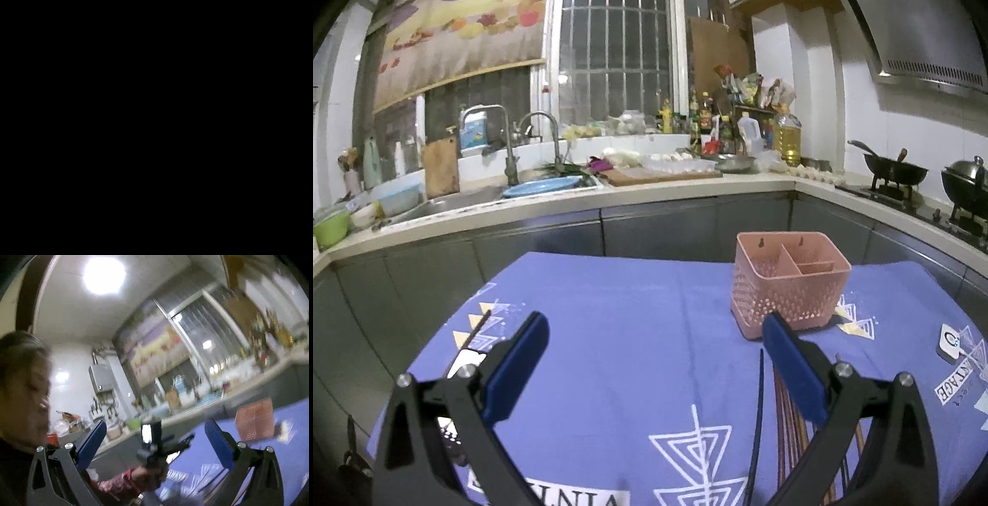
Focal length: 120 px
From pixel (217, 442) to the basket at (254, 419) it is 36 centimeters.
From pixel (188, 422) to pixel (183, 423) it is 4 centimeters.
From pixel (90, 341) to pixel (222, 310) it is 262 centimeters.
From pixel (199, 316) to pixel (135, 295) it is 123 centimeters.
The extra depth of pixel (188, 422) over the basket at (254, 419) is 74 centimeters.
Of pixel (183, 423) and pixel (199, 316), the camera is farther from pixel (199, 316).
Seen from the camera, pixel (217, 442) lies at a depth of 8 centimeters.
